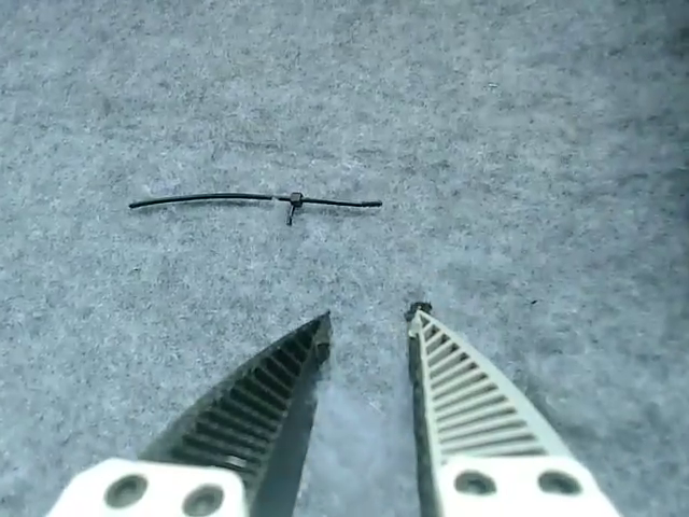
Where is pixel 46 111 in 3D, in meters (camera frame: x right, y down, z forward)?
(-0.149, -0.073, 0.245)

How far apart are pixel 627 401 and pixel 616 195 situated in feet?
0.234

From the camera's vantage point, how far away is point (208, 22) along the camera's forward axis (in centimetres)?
24.1

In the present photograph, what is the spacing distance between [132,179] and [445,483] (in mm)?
197

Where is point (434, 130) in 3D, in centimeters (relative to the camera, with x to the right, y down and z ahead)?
(3.7, -5.1, 19.8)

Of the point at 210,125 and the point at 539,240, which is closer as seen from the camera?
the point at 539,240

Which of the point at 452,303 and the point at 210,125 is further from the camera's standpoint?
the point at 210,125

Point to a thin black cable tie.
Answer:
[259, 198]

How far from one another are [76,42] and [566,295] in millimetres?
265

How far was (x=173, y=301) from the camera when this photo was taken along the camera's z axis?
198 mm

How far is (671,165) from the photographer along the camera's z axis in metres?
0.175

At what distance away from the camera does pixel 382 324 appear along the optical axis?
0.178 m

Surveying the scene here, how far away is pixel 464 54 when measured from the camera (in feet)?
0.675

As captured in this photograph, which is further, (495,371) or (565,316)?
(565,316)

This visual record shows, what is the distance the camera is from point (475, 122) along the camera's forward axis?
19.5cm

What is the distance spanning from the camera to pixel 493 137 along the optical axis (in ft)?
0.629

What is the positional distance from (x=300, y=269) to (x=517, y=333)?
0.083 meters

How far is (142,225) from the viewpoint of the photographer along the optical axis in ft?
0.697
